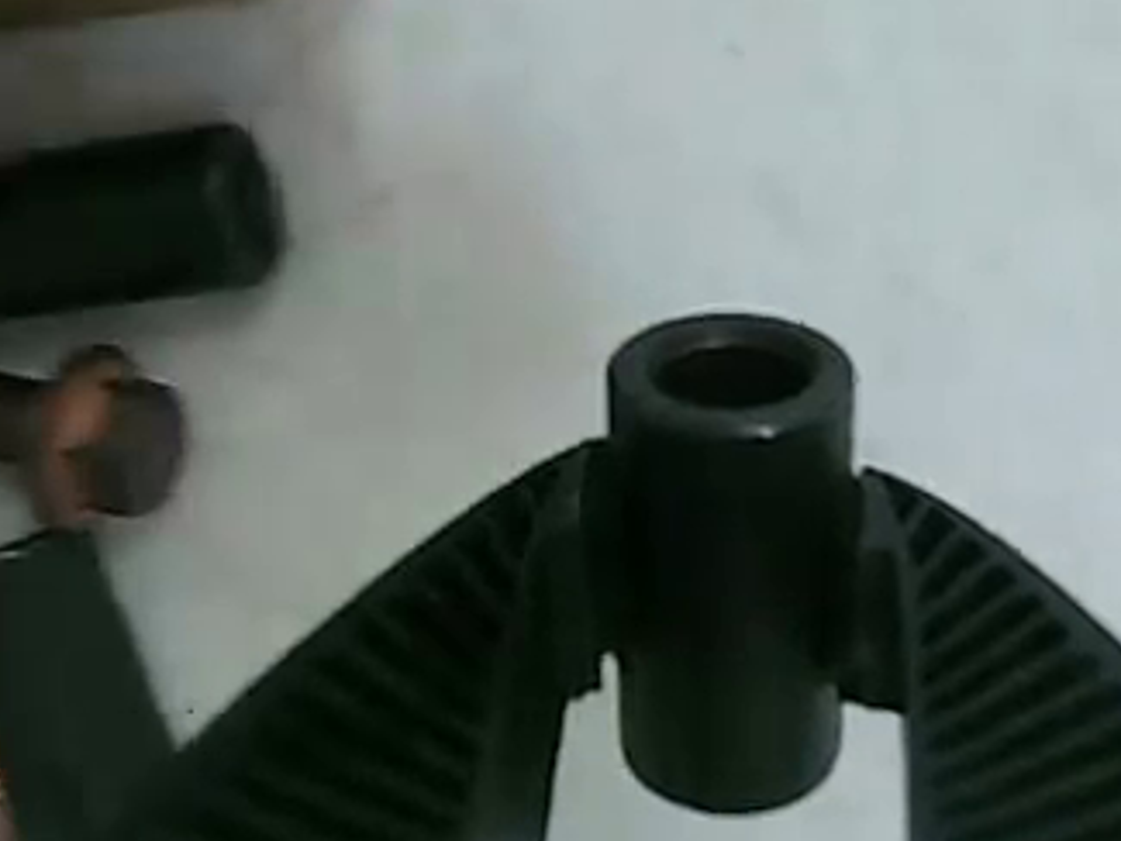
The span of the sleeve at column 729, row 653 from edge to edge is 1.8 centimeters.
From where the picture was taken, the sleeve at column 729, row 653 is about 12.1 centimeters away.
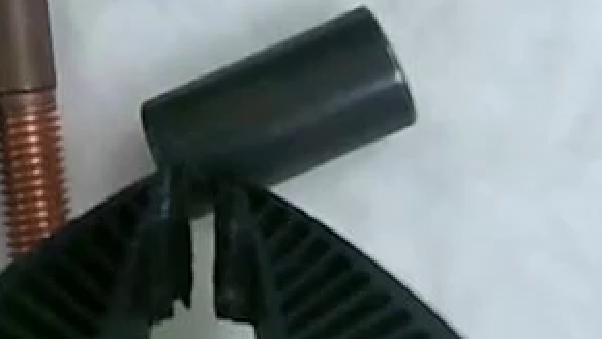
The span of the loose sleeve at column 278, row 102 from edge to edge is 1.7 centimeters.
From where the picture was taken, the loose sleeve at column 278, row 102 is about 12.0 centimeters away.
